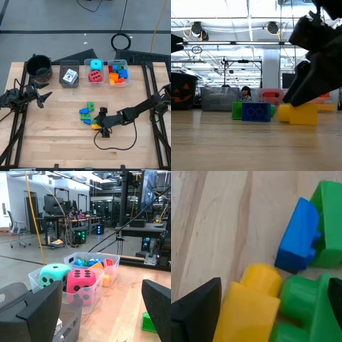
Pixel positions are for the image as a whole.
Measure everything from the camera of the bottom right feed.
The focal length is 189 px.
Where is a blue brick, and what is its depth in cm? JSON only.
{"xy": [298, 235], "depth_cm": 11.5}
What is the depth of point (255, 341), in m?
0.092
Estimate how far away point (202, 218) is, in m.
0.156
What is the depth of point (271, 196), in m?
0.168
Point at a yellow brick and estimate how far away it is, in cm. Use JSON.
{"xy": [247, 305], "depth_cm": 9.8}
